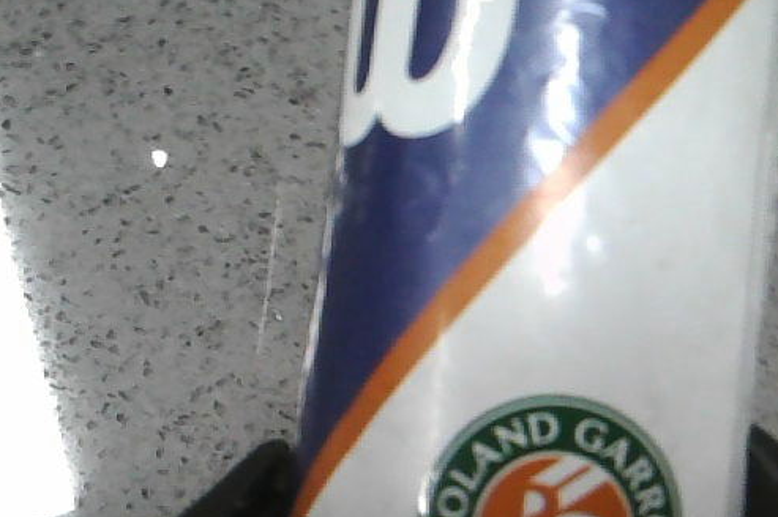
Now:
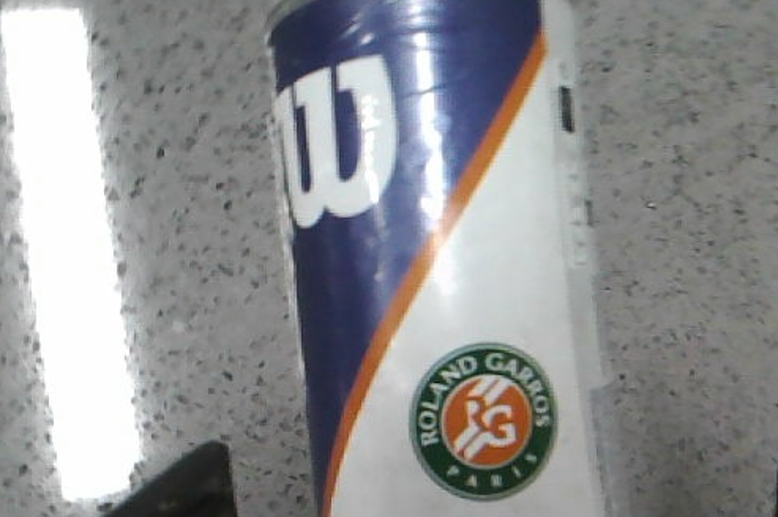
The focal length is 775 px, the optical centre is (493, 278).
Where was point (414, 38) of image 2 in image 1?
out of view
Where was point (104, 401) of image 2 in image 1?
out of view
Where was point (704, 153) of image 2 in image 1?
hidden
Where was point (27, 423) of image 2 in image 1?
out of view
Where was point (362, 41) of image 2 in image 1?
out of view
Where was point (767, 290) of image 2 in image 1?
hidden
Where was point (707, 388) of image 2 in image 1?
hidden
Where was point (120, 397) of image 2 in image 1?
out of view
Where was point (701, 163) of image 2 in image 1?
hidden
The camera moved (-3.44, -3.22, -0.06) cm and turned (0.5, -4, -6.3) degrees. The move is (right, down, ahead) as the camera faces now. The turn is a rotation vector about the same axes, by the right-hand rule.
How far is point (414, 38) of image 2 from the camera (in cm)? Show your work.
In image 1: out of view, so can't triangulate
Estimated depth ≈ 15.3 cm
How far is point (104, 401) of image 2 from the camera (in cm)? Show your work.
In image 1: out of view, so can't triangulate
Estimated depth ≈ 19.8 cm
